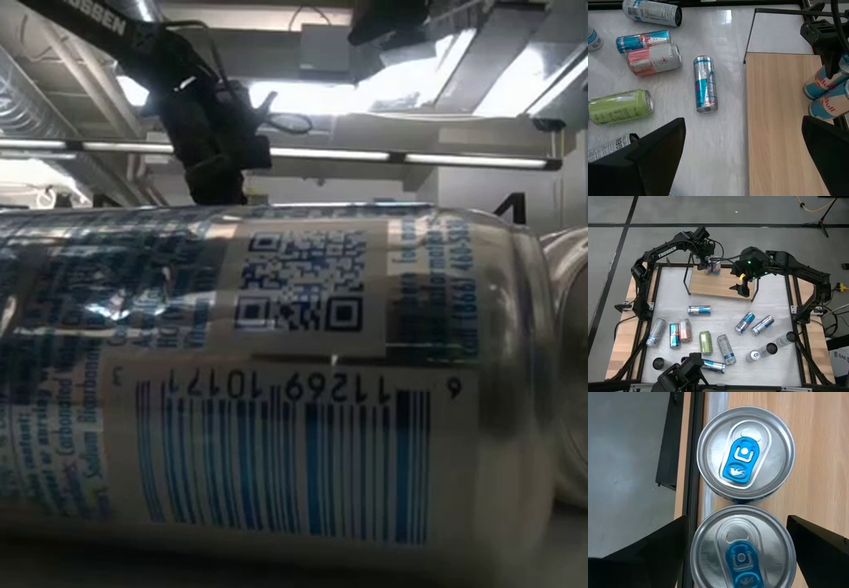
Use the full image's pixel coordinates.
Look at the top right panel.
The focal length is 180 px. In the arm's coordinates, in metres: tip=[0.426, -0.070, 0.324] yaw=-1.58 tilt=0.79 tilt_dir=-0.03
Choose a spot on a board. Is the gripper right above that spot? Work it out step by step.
Board: at (781, 109)
Spot straight below the gripper: (727, 164)
Gap right in the image ~ 0.124 m
Gap up in the image ~ 0.115 m
Image right, in the arm's axes = (cos(yaw), sin(yaw)) = (cos(-1.58), sin(-1.58)) = (-0.009, -1.000)
Image up, in the arm's axes = (-sin(yaw), cos(yaw)) = (1.000, -0.009)
Move = gap right * image right + gap up * image up = 0.124 * (-0.009, -1.000) + 0.115 * (1.000, -0.009) = (0.114, -0.125) m
Goal = tip + move = (0.426, -0.070) + (0.114, -0.125) = (0.540, -0.195) m
Distance to move = sqrt(0.114**2 + (-0.125)**2) = 0.169 m
Lined up (within 0.02 m)? 0.169 >= 0.02, so no
